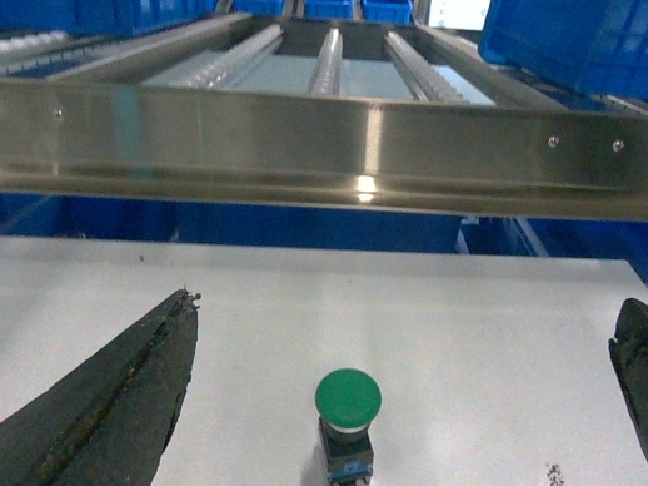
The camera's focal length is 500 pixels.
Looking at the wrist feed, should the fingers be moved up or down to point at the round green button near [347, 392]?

down

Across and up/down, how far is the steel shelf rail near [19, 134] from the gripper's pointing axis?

29.6 cm left; 9.3 cm down

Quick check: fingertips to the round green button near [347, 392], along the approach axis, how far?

approx. 11.2 cm

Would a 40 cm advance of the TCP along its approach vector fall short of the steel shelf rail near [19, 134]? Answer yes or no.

no

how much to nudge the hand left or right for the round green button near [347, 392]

1.7 cm left

